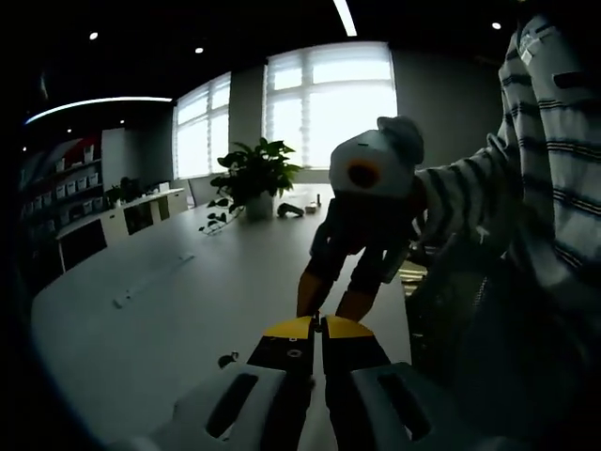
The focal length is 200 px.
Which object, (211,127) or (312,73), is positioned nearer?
(312,73)

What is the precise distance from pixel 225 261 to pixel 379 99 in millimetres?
2458

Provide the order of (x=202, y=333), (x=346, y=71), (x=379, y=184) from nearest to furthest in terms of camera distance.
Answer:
1. (x=379, y=184)
2. (x=202, y=333)
3. (x=346, y=71)

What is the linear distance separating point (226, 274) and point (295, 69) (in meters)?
2.824

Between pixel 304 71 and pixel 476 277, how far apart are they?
2.889 metres

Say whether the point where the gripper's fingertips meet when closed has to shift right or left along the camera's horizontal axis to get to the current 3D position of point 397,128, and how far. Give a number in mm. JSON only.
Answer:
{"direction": "right", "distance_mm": 70}

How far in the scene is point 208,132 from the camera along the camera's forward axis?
2.788 m

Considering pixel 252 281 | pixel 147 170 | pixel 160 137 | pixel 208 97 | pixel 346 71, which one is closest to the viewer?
pixel 252 281

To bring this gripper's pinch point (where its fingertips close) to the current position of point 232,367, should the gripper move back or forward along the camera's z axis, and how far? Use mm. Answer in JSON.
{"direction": "back", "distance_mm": 60}

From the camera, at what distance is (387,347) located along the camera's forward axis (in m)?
0.242

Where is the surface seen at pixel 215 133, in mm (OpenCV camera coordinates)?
(-1655, -1602, 2758)

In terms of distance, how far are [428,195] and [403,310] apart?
0.712 ft

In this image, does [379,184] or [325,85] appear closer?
[379,184]

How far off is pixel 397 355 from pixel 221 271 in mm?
427

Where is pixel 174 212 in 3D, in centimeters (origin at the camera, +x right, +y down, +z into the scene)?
(-216.8, -25.5, 251.3)

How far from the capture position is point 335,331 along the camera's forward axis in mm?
96

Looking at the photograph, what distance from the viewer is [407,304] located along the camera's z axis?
1.079 feet

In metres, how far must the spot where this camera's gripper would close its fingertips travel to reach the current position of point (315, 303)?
0.049

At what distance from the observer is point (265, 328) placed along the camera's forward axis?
0.289 m

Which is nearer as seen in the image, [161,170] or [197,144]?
[197,144]

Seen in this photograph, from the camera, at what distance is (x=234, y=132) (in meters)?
2.517

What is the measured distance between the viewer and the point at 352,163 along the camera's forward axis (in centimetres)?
15.1

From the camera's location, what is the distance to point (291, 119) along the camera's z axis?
2.335 m

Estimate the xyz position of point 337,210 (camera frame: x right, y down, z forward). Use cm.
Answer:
(2.4, -1.8, 19.9)

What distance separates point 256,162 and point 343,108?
1882 mm

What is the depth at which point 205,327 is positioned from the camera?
0.273 meters

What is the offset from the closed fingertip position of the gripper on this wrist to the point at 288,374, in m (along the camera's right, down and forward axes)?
(-0.013, -0.006, -0.058)
